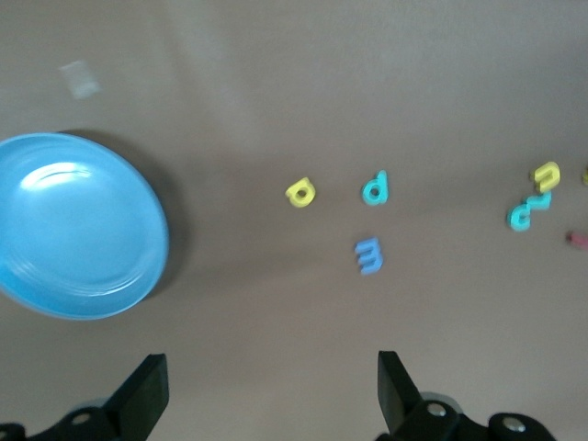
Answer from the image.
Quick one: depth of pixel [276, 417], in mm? 471 mm
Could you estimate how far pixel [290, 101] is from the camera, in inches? 13.5 in
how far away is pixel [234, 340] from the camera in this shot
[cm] 43.0 cm
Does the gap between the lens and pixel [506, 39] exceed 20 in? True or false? false
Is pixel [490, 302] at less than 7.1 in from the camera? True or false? false
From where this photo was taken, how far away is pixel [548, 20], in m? 0.325 m
